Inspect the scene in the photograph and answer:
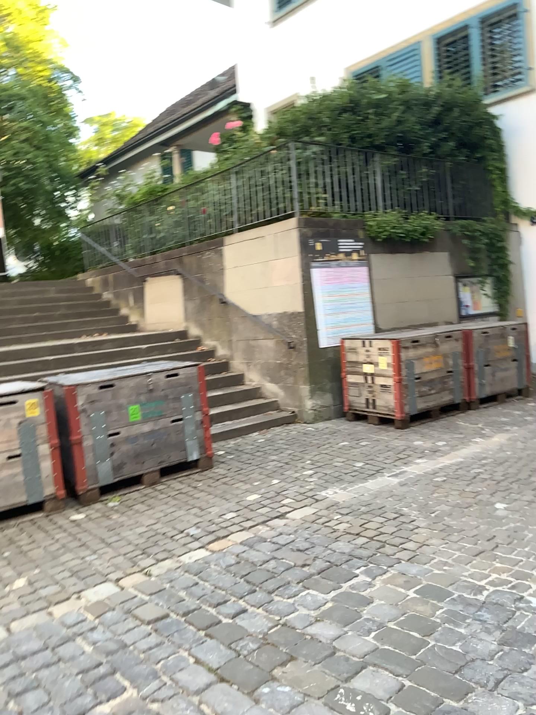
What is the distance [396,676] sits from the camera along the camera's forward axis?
6.91 ft

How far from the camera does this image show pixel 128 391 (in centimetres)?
488

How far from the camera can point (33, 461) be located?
441 cm

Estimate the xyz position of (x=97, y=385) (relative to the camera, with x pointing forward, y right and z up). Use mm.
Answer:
(4770, -1357, -287)

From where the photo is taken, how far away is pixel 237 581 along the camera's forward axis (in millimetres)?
3061

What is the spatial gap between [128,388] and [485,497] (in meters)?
2.83

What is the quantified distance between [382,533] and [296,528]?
0.56m

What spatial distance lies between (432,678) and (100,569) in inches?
81.5

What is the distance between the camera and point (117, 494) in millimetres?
4797

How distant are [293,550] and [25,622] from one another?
56.2 inches

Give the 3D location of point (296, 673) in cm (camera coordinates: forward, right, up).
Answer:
(220, 11, -120)

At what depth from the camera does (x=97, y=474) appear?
4.73m

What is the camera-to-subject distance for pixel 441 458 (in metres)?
4.88

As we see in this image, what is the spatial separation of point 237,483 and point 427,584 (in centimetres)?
228

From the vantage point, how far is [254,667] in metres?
2.27

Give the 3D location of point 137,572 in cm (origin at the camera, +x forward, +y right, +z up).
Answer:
(333, -73, -125)

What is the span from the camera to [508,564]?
2.84 meters
